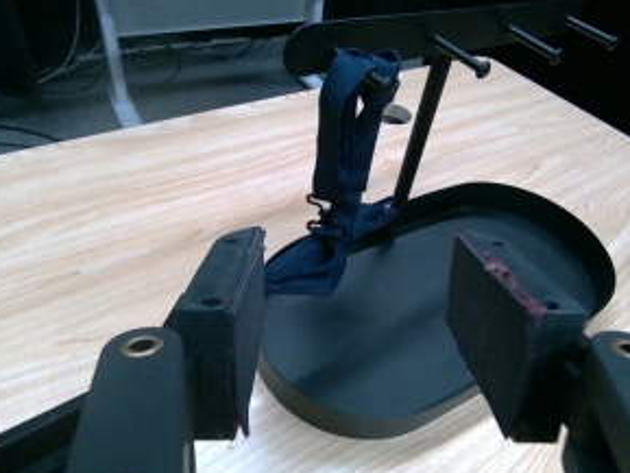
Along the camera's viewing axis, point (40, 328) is 312 millimeters out.
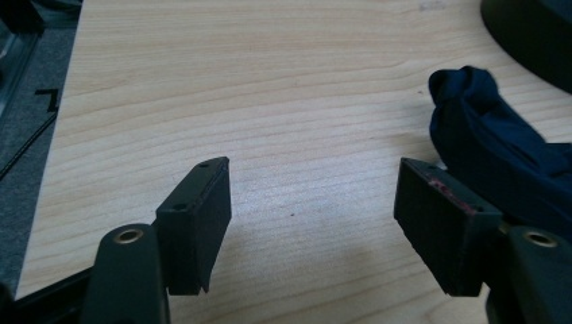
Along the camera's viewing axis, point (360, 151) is 140 millimeters out.
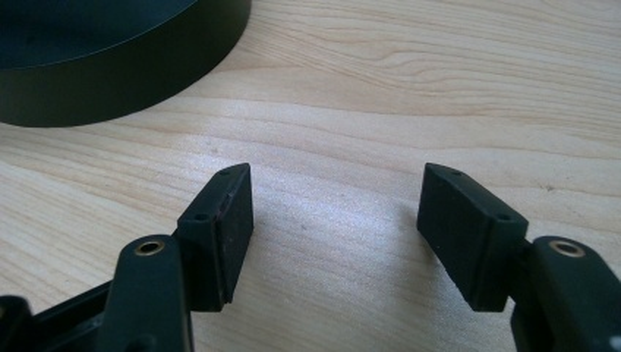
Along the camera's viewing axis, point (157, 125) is 126 millimeters out.
